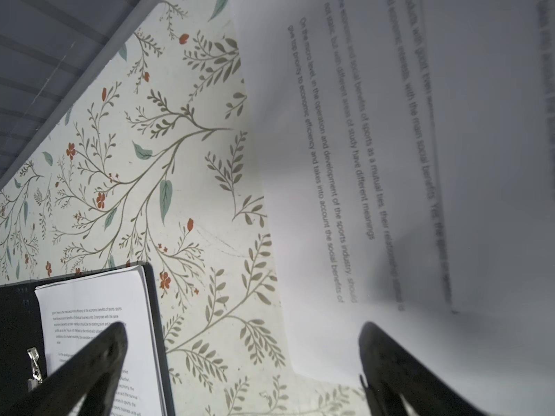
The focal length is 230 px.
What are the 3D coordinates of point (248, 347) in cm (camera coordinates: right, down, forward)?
(-1.9, 8.1, 14.6)

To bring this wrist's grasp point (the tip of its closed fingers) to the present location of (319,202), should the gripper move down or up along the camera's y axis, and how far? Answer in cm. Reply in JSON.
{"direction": "up", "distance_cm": 5.1}

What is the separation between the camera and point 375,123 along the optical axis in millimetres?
115

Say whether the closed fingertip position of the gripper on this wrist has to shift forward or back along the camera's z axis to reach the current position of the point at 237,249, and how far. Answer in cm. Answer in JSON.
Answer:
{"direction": "forward", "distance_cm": 5.2}

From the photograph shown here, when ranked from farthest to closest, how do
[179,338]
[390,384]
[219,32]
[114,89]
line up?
[114,89], [179,338], [219,32], [390,384]

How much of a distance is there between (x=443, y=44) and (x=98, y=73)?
26.2 centimetres

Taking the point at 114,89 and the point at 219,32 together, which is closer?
the point at 219,32

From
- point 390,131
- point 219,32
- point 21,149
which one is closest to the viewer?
point 390,131

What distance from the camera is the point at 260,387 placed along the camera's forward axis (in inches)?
5.68

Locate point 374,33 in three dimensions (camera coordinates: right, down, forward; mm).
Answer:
(43, -75, 113)

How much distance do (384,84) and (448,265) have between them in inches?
3.06

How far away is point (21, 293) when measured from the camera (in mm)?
285

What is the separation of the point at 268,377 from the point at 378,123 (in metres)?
0.143

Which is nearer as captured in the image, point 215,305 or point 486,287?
point 486,287

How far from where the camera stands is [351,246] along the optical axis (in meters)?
0.121

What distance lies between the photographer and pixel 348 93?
11.8 centimetres

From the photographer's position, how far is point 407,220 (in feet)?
0.367

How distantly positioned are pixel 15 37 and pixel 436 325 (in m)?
0.376

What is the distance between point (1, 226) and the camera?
31.6 centimetres

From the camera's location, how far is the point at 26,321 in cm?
28.1

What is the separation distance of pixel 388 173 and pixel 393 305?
0.056 meters

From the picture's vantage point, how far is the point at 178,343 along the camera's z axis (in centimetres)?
17.1

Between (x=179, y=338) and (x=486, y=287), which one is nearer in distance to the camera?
(x=486, y=287)

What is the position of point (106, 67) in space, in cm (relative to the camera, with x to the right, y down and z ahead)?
(-15.9, -12.2, 19.3)

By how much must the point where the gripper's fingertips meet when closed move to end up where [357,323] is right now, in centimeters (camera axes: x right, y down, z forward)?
(5.3, 0.4, 2.7)

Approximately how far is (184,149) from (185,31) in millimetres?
78

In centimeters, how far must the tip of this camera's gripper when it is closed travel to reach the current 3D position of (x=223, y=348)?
7.5
